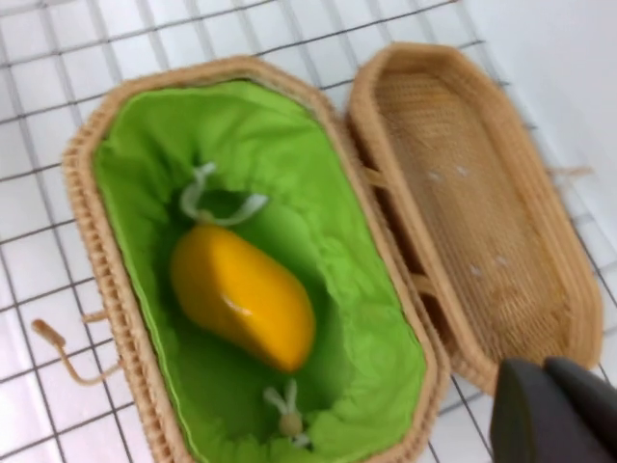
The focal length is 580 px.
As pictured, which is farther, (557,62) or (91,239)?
(557,62)

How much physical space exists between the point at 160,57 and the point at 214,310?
24.1 cm

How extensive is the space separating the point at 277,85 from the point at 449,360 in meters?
0.203

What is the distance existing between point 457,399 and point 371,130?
8.46 inches

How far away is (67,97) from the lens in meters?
0.464

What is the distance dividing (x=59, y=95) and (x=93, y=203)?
19.0cm

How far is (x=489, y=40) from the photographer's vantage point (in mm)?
560

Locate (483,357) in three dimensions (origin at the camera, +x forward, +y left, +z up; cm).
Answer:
(35.6, -11.2, -7.3)

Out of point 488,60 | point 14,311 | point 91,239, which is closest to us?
point 91,239

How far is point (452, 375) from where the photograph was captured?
451 mm

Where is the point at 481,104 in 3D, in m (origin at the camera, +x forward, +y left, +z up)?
(0.506, -0.157, 0.116)

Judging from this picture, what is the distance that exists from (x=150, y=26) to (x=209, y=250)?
0.232m

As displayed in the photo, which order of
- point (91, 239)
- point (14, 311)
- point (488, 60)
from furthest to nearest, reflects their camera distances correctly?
1. point (488, 60)
2. point (14, 311)
3. point (91, 239)

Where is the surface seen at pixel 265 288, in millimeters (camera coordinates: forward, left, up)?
(371, 22, -32)

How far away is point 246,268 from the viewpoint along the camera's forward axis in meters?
0.372

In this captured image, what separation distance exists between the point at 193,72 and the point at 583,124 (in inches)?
13.30

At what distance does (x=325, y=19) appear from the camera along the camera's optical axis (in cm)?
54.3

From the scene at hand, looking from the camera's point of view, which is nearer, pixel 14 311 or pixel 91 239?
pixel 91 239

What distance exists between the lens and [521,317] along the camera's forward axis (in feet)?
1.488

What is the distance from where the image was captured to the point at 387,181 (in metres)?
0.392

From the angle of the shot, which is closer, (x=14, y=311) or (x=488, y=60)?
(x=14, y=311)

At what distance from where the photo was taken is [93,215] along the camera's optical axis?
31.8 cm

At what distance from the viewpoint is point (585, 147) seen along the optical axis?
495mm
